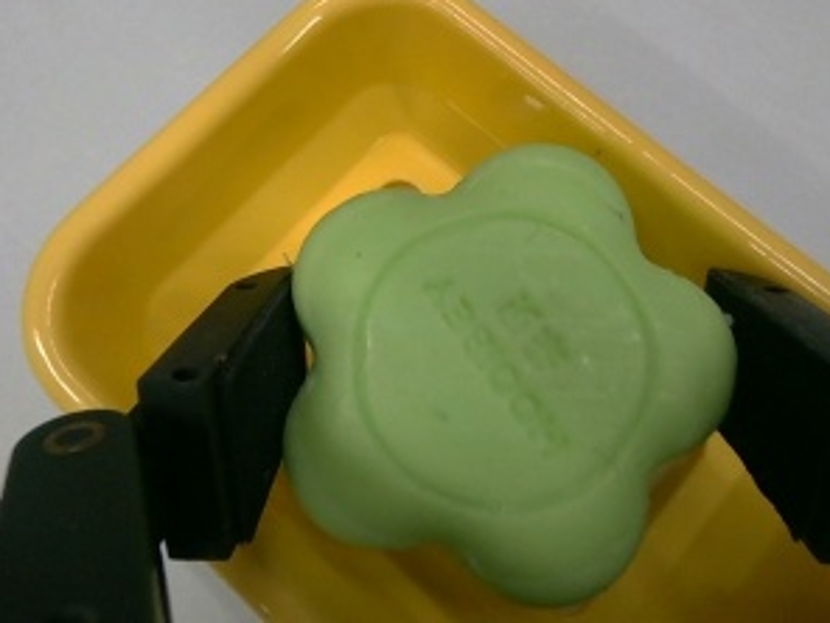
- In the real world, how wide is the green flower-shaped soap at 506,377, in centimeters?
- about 5.3 centimeters
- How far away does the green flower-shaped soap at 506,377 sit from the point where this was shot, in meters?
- about 0.067 meters
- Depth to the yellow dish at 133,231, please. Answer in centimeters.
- about 9.9 centimeters
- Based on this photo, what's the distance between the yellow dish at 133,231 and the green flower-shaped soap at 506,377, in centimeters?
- about 6.9 centimeters
